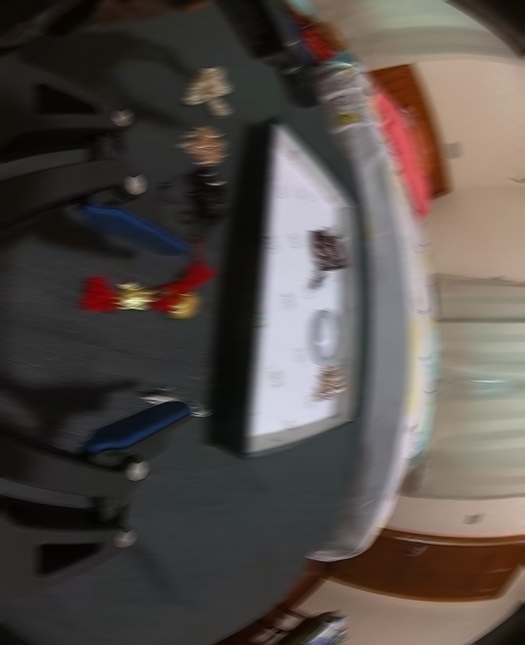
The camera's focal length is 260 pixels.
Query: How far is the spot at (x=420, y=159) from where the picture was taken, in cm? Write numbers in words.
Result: One hundred ten centimetres.
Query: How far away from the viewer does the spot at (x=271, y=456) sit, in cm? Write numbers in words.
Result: Twenty-three centimetres.
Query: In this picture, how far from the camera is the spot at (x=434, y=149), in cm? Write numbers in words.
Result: One hundred twenty-eight centimetres.
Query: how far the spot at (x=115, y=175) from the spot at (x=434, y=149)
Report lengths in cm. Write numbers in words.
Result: Two hundred twenty-five centimetres.
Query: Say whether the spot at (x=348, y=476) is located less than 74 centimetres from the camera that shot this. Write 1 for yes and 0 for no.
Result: 1
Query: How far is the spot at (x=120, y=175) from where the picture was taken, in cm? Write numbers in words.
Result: Six centimetres.
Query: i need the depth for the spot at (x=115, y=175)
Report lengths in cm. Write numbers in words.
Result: Six centimetres.
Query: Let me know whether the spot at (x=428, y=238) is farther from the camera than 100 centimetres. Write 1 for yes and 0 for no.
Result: 1
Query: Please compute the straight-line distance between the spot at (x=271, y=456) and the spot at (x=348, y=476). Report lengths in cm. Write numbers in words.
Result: Thirty-two centimetres.
